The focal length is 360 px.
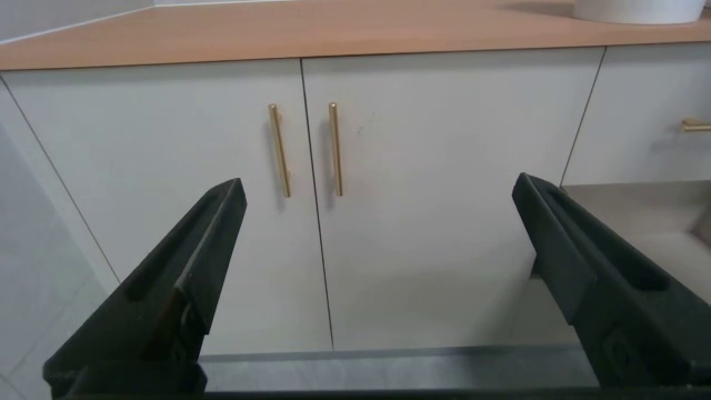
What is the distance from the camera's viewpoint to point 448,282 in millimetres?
707

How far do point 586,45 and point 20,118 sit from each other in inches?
29.79

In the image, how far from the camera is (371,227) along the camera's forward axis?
2.036ft

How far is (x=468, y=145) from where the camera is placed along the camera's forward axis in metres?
0.536

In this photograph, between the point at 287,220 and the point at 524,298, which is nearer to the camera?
the point at 287,220

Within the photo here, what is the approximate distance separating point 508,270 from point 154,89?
660mm

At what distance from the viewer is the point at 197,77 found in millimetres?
466

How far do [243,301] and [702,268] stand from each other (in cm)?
88.7

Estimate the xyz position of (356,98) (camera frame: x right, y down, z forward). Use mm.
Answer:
(2, -145, 488)

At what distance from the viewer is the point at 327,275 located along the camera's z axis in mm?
685

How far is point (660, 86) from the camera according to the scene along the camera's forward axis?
0.494 meters

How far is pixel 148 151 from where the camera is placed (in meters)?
0.528

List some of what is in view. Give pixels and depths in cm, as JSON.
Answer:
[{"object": "worktop", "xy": [333, 33], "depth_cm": 47.9}, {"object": "doors", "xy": [444, 222], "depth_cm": 62.0}]

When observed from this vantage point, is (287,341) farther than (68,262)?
Yes

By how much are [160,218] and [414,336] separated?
1.860 feet

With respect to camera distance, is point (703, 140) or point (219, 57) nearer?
point (219, 57)

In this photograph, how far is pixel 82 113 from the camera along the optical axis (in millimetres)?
494

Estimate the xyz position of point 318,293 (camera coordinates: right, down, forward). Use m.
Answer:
(-0.072, 0.172, 0.715)
